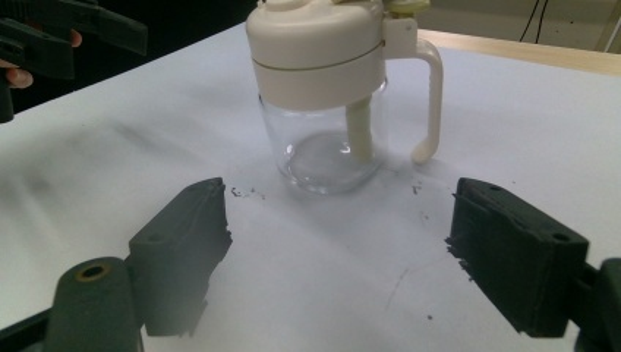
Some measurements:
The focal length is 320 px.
distance from the jar at column 333, row 94 to the pale stem at column 359, row 132? (Unit: millimetres)
34 mm
Give the depth of the pale stem at column 359, row 132 relative to the camera. (Unit: millimetres)
193 mm
What's the depth to the cream handle at column 435, row 103? (Unit: millimetres)
194 mm
Is the surface at column 281, row 116 or the surface at column 352, row 187 the nearer one?
the surface at column 281, row 116
